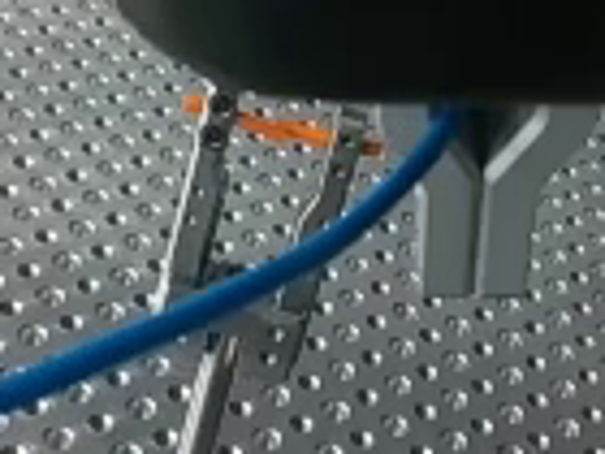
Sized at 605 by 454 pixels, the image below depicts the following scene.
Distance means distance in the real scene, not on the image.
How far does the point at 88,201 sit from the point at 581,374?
191mm

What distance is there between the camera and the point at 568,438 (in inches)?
17.38

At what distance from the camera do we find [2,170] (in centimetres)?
49.0

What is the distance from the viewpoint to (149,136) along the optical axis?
53.3 centimetres

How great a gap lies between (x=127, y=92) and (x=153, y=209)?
0.080m

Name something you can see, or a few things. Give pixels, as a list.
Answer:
- forked clip (334, 188)

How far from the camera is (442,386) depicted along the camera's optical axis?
0.448 m

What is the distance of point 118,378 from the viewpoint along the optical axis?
42.1 cm

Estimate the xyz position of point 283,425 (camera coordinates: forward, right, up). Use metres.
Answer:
(0.416, -0.006, -0.063)

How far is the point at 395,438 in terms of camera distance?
0.423 metres

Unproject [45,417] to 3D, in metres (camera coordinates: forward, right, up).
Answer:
(0.398, -0.076, -0.057)

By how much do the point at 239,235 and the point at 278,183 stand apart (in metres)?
0.041

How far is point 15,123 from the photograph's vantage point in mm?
517

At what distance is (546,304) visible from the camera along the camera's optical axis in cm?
50.1
